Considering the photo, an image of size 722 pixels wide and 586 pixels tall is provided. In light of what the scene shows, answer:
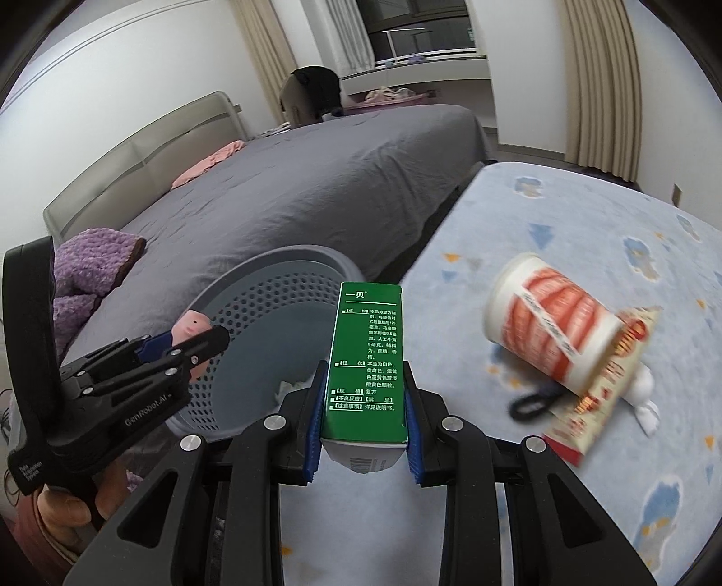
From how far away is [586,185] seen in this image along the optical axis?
0.33 m

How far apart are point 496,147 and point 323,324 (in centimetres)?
210.4

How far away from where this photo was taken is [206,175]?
1338 millimetres

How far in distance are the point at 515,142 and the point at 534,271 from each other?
2090mm

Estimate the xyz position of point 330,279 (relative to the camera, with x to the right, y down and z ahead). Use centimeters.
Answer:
(-4.0, -3.6, 34.6)

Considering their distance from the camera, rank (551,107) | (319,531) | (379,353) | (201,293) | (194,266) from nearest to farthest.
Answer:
1. (379,353)
2. (319,531)
3. (201,293)
4. (194,266)
5. (551,107)

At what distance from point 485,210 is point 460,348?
226mm

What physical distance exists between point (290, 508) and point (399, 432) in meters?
0.13

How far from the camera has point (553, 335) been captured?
0.425 feet

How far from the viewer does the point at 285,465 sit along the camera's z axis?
6.4 centimetres

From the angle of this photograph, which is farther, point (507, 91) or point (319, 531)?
point (507, 91)

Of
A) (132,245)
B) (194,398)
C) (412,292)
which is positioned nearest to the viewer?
(412,292)

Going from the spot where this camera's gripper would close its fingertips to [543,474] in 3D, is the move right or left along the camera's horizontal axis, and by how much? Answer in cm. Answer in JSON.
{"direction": "right", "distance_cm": 4.6}

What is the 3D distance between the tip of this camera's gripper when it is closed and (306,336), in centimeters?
32.7

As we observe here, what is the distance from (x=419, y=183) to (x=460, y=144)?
0.35 meters

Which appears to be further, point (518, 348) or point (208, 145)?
point (208, 145)

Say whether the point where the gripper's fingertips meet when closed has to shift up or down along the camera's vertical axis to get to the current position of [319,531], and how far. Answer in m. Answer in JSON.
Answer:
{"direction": "down", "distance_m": 0.111}

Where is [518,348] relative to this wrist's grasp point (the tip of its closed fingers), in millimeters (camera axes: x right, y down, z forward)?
(99, -11, 28)

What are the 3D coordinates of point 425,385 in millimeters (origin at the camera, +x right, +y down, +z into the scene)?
(46, 57, 197)

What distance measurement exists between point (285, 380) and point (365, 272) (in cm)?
31.5

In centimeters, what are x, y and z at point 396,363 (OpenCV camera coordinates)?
(1.3, 2.1, 10.5)

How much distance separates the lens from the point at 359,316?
119mm

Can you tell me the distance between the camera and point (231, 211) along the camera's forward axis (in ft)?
1.75

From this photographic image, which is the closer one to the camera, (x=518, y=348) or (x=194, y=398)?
(x=518, y=348)

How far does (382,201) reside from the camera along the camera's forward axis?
63.1cm

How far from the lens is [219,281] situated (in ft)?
1.17

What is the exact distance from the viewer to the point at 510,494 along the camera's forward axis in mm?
60
